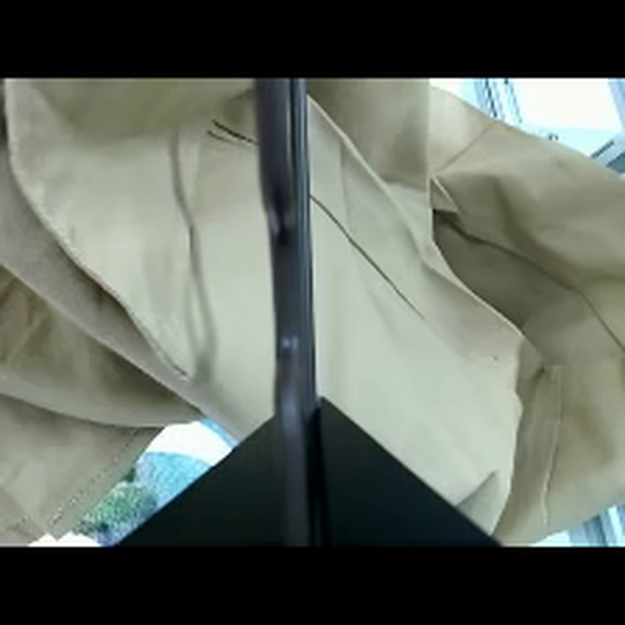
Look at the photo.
(1) The spot at (464,143) is how far from the camera, in metres? No need to be exact. Format: JSON
Solution: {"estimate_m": 0.35}
(2) distance from camera to the spot at (40,517), in metres? No need to be exact. Format: JSON
Solution: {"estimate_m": 0.27}
(3) At what distance from the camera does the spot at (26,470) appear, in metres? No need to be exact. Format: JSON
Solution: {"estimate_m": 0.27}
(4) What's the camera depth reading for the spot at (598,182), in metres? No need to be exact. Format: JSON
Solution: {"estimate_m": 0.32}
